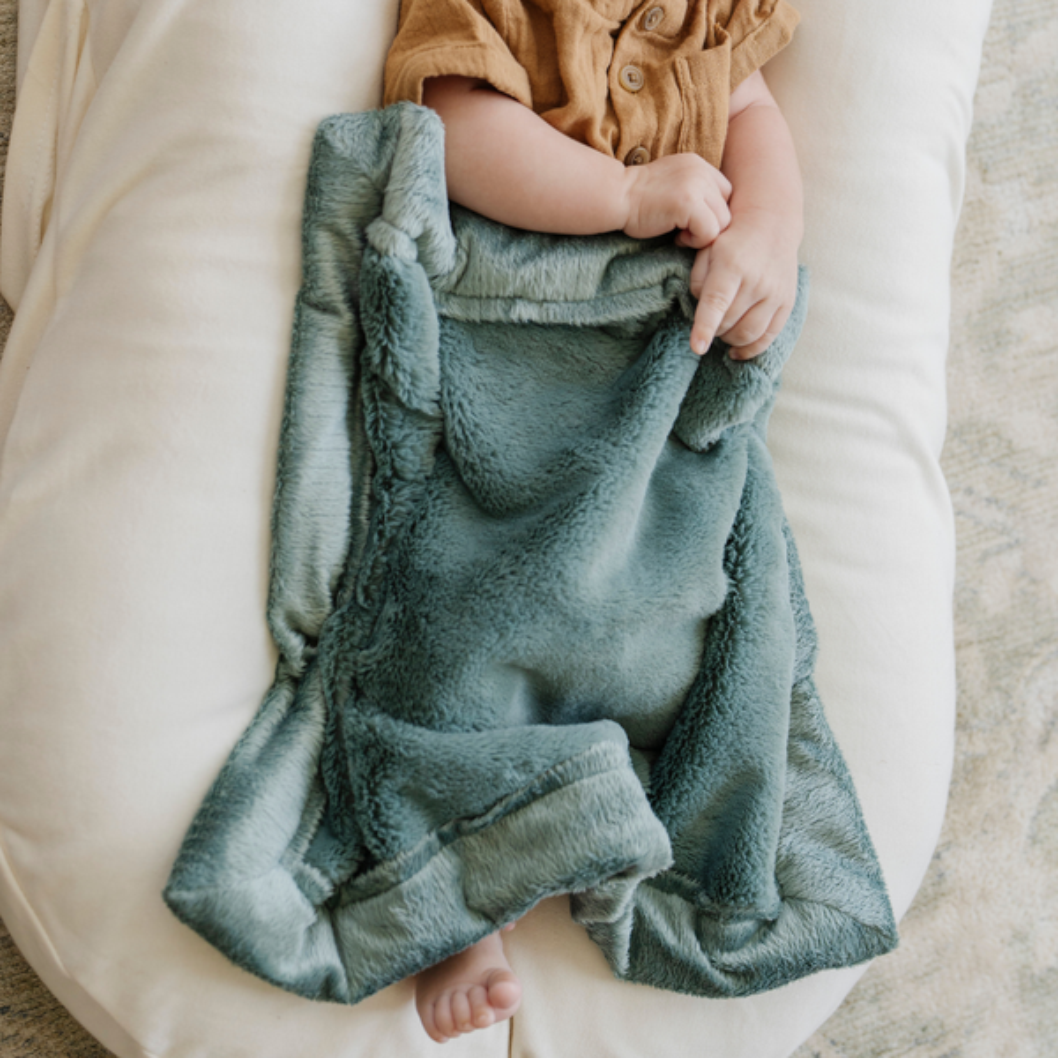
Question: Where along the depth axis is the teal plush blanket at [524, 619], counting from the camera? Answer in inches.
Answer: Around 23.0 in

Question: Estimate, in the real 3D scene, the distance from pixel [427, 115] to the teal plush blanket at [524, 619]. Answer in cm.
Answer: Around 21.5 cm

